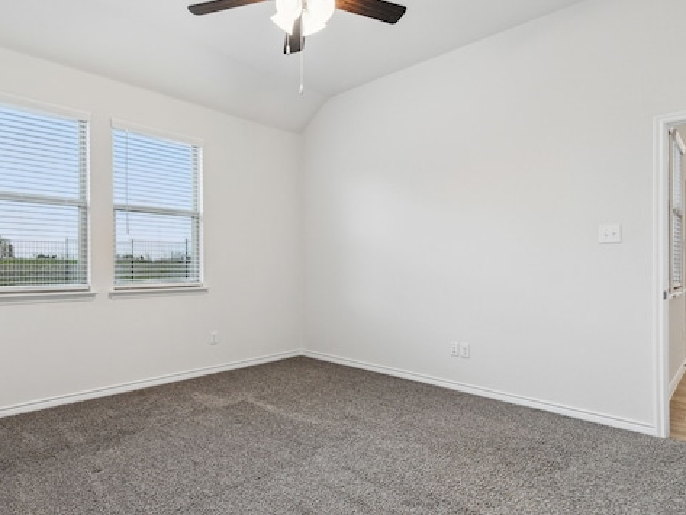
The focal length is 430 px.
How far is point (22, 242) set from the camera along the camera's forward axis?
298 cm

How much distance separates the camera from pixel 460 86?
12.6 feet

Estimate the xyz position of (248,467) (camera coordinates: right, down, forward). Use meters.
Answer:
(-0.52, 1.15, 2.28)

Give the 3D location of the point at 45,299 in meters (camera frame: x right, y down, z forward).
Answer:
(-2.26, 0.32, 3.06)

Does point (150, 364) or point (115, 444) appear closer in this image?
point (115, 444)

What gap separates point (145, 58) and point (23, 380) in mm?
2683

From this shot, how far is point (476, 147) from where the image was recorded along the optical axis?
3.78 metres

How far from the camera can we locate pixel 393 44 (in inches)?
146

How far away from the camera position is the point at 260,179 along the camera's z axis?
469cm

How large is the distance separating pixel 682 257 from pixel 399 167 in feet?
9.06

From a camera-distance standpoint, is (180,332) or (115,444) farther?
(180,332)

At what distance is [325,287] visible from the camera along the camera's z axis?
16.1 ft

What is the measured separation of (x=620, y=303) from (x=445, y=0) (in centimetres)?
237

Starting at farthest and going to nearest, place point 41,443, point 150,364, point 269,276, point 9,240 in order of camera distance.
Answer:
1. point 269,276
2. point 150,364
3. point 9,240
4. point 41,443

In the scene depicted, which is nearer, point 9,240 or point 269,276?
point 9,240

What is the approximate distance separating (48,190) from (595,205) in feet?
13.0

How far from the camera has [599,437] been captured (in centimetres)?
288

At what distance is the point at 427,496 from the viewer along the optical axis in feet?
6.79

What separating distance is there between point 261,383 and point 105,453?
166cm

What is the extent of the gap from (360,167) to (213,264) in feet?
5.93

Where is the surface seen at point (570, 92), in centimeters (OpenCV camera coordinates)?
(159, -116, 330)

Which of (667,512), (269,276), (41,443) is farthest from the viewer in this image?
(269,276)

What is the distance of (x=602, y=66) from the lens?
3177 millimetres
